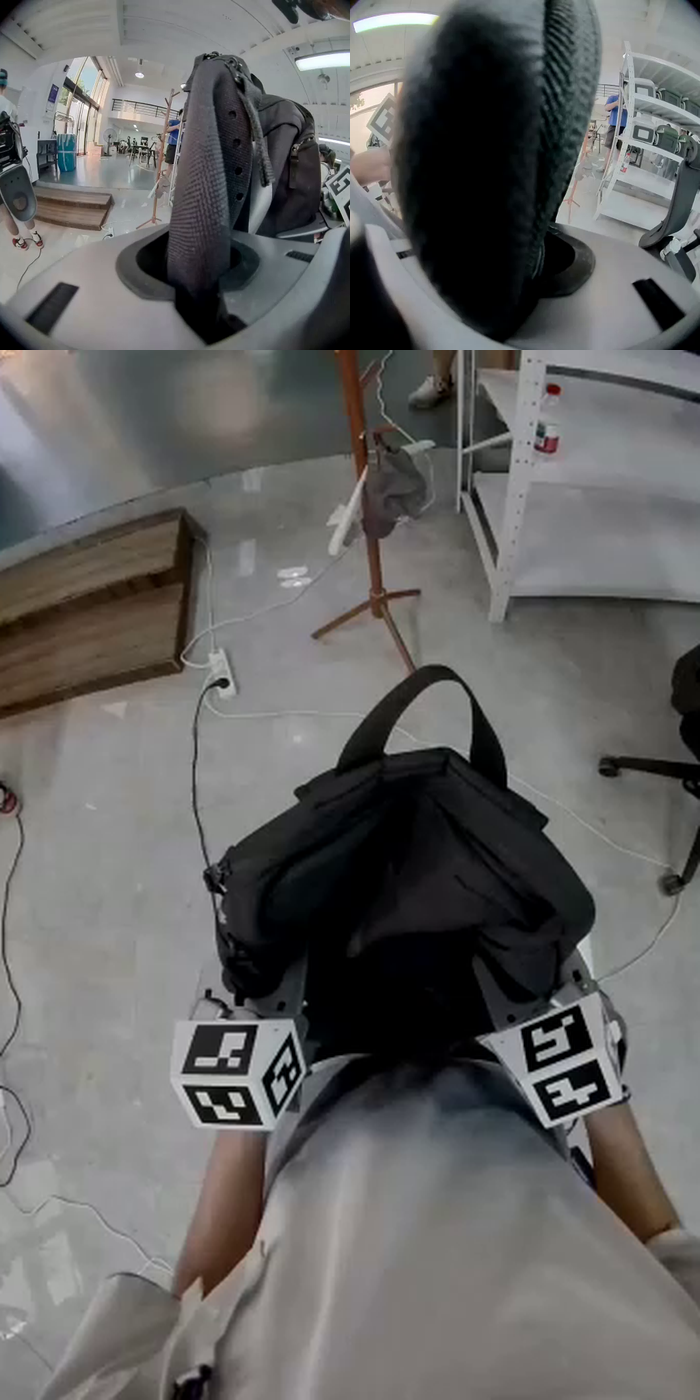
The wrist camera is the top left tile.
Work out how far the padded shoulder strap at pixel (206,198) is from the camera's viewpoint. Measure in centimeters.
5.8
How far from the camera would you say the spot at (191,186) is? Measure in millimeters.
62
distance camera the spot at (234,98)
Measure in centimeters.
7.6
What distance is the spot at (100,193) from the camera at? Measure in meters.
1.612
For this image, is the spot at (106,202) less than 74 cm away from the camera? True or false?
false
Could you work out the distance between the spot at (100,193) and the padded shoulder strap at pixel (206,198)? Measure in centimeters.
206.2
